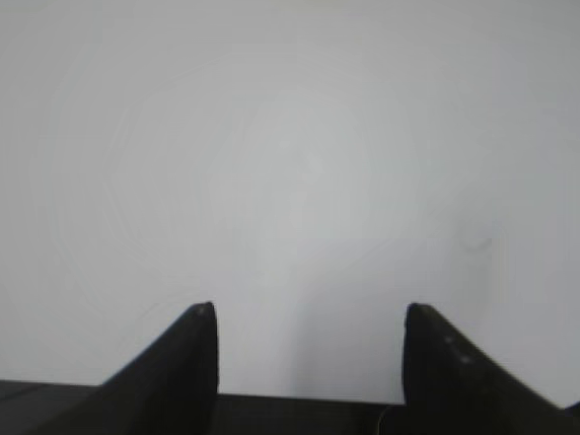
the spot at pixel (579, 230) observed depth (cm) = 26.1
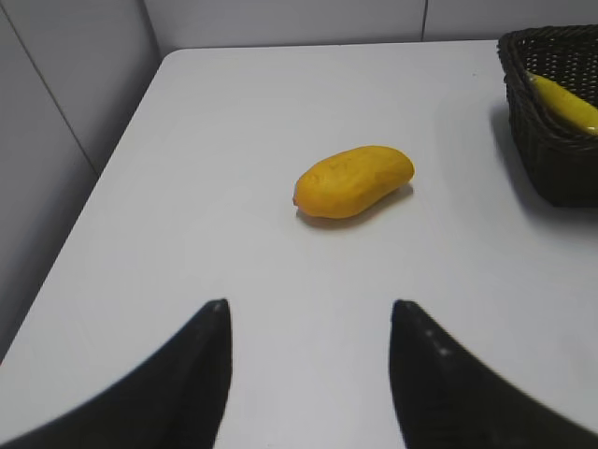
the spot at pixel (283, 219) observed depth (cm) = 43.2
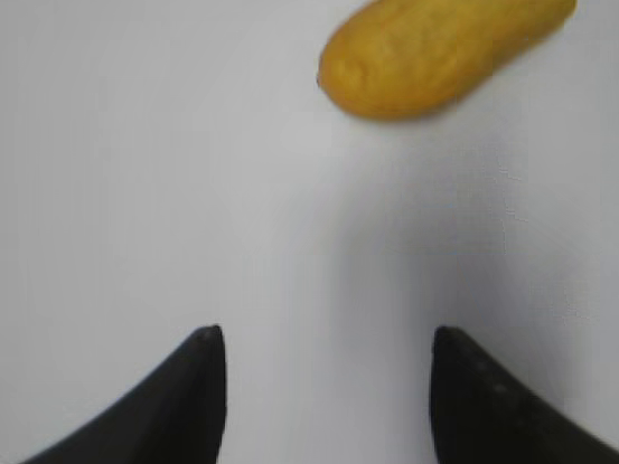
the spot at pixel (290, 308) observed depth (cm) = 29.3
